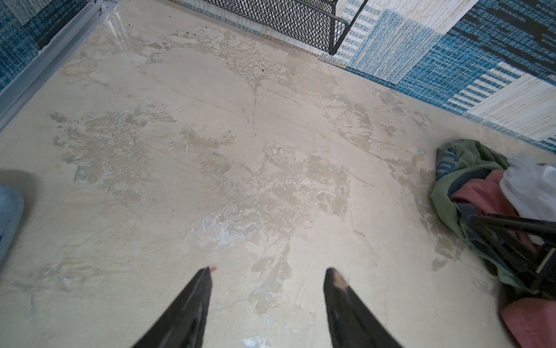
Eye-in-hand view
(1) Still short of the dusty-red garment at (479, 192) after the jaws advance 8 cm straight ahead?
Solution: yes
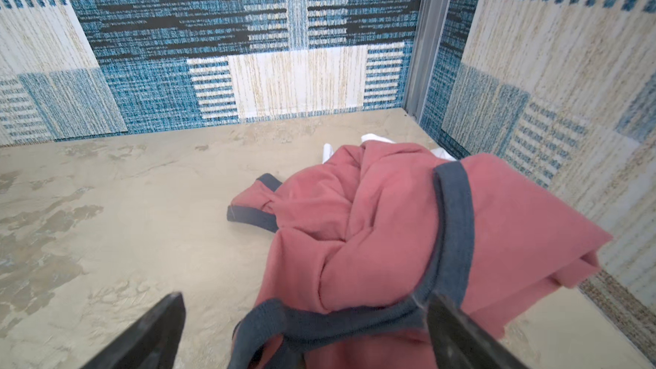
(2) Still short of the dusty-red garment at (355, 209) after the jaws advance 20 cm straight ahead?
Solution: no
